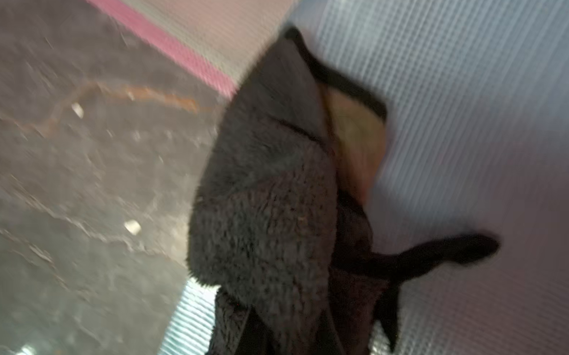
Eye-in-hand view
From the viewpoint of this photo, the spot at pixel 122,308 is 15 cm away.
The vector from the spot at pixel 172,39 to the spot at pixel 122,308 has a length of 15 cm.
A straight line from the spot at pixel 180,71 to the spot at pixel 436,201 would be 16 cm long.
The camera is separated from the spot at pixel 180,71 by 14 cm.
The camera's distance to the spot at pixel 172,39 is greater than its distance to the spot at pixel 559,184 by 3 cm.
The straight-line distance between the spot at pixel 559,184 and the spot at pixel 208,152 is 18 cm.
